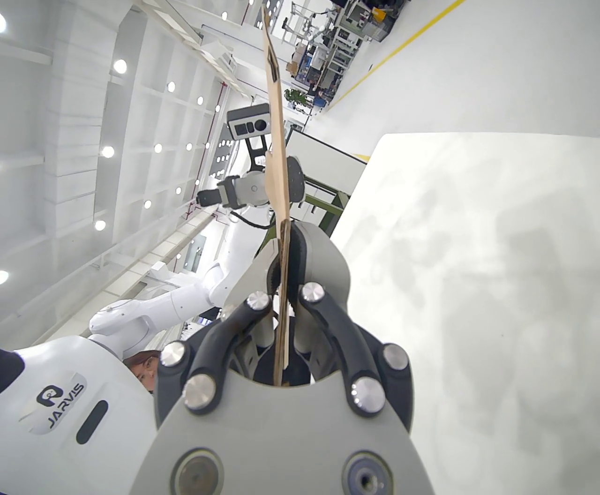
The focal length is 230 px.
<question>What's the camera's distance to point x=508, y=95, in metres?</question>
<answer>around 0.96 m</answer>
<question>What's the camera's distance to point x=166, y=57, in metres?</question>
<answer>around 4.54 m</answer>
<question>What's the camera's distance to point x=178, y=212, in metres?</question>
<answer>around 6.77 m</answer>
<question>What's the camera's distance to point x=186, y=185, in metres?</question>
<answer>around 6.87 m</answer>
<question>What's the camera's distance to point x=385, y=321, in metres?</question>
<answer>around 0.36 m</answer>
